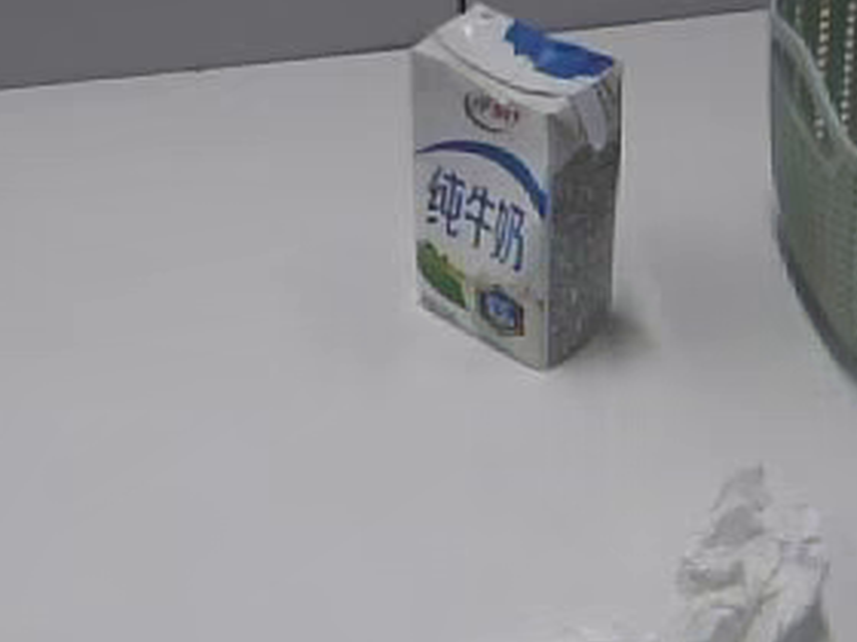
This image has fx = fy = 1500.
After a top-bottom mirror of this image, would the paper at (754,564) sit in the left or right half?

right

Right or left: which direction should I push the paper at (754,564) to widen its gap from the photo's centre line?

right

